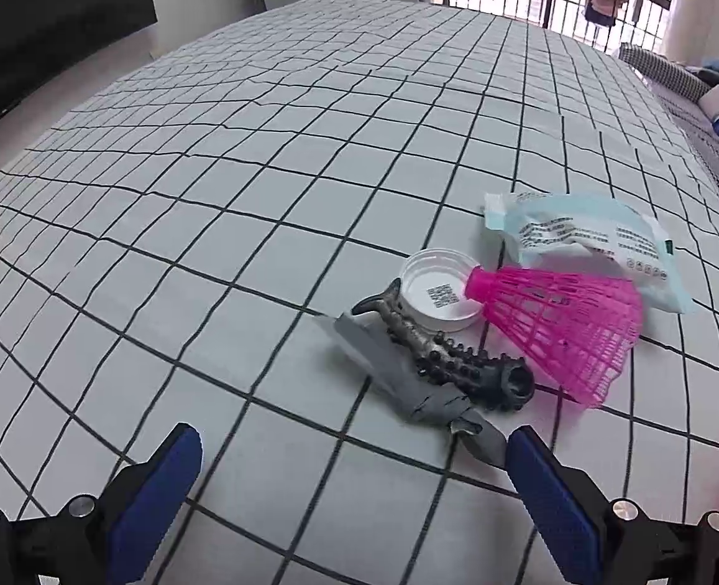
From the viewpoint of this photo, the white lid located at (439, 297) is 6.6 in away.
For the pink shuttlecock located at (560, 328) versus the checked tablecloth located at (230, 216), the deeper object is the checked tablecloth.
In this image, the depth of the white-and-blue packet located at (585, 241) is roughly 5.7 in.
Between the grey crumpled scrap located at (398, 371) and the point at (555, 510), the greater distance from the camera belongs to the grey crumpled scrap located at (398, 371).
Comparing the point at (169, 135) with the point at (399, 297), the object at greater depth is the point at (169, 135).
The camera is separated from the point at (90, 407) by 5.3 in.
